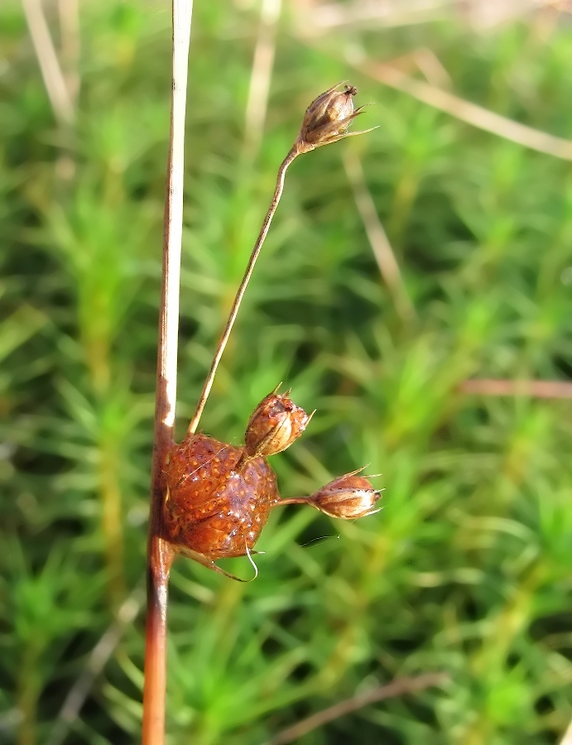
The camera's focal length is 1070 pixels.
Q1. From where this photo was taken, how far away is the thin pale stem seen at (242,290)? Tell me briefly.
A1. Depth: 4.7 cm.

